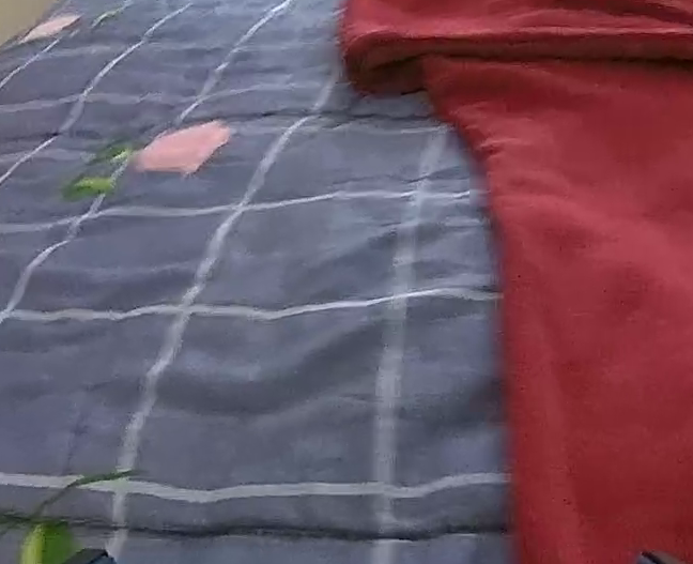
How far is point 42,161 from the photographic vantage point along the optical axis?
36.3 centimetres

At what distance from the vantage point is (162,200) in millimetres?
312

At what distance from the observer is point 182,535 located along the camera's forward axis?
18.1 cm

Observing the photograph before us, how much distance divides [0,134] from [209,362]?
24.6 cm

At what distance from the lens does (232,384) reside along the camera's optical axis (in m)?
0.22

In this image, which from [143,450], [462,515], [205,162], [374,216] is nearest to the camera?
[462,515]

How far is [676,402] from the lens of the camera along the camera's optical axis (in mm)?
188

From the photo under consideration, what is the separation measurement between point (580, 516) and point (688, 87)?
10.81 inches

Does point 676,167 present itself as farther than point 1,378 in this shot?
Yes

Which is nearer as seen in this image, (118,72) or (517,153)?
(517,153)

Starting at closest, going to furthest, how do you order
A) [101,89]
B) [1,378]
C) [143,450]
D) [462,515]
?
[462,515]
[143,450]
[1,378]
[101,89]

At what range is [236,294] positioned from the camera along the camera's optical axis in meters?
0.25

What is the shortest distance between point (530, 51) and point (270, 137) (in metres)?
0.14

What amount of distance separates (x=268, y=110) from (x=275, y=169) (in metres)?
0.07

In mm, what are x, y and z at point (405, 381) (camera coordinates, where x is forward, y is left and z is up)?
(215, -16, -27)

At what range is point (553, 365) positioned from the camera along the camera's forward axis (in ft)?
0.66

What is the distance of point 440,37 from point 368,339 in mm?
204

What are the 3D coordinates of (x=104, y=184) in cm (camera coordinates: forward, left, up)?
(33.1, 10.5, 4.3)

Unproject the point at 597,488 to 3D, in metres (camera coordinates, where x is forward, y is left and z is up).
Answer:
(0.170, -0.057, -0.046)

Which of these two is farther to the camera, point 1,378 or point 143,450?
point 1,378

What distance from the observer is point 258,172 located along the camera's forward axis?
12.70 inches

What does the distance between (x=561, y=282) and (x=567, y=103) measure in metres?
0.14

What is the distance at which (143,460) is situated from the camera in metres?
0.20
